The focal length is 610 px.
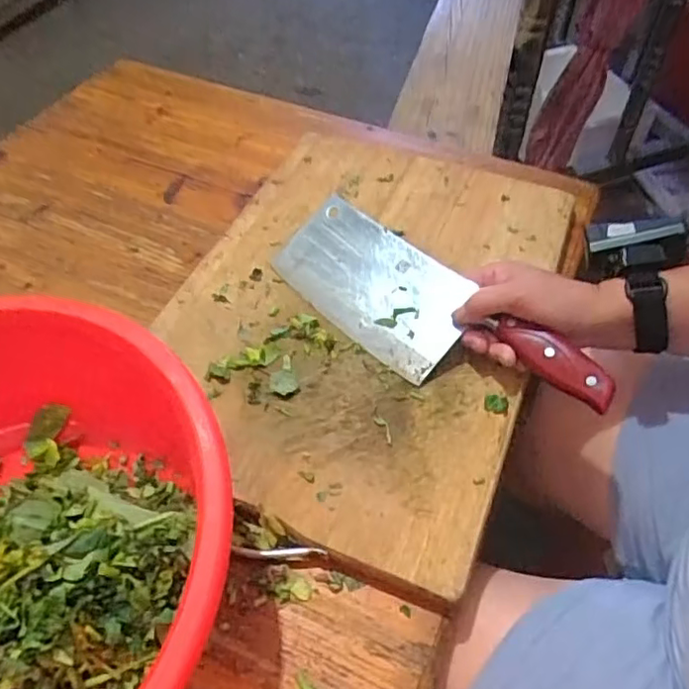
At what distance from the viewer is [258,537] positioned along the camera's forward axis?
1.372ft

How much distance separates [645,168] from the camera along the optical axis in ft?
4.04

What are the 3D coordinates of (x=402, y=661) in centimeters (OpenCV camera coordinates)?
(3.6, 19.6, 37.6)

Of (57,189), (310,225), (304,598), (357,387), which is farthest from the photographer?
(57,189)

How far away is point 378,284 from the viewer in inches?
20.29

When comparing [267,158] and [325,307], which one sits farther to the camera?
[267,158]

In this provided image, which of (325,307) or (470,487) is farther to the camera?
(325,307)

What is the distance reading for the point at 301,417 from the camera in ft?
1.52

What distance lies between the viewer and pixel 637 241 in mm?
445

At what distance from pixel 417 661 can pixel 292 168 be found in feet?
1.57

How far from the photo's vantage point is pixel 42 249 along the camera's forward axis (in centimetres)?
61.2

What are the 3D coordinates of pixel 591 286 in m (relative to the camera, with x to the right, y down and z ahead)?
(0.182, -0.043, 0.449)

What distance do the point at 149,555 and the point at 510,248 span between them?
0.41m

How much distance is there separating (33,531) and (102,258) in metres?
0.31

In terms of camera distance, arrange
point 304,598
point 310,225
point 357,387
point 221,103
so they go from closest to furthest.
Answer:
1. point 304,598
2. point 357,387
3. point 310,225
4. point 221,103

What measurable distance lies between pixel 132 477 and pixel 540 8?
82.4 centimetres

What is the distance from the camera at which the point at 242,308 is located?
20.92 inches

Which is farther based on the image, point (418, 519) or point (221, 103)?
point (221, 103)

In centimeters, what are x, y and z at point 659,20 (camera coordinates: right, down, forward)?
(51.7, -53.1, 99.8)

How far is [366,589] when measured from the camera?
1.317 feet

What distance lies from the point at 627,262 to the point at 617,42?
2.537 ft

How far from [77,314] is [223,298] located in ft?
0.55

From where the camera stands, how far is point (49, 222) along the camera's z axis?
0.64 metres
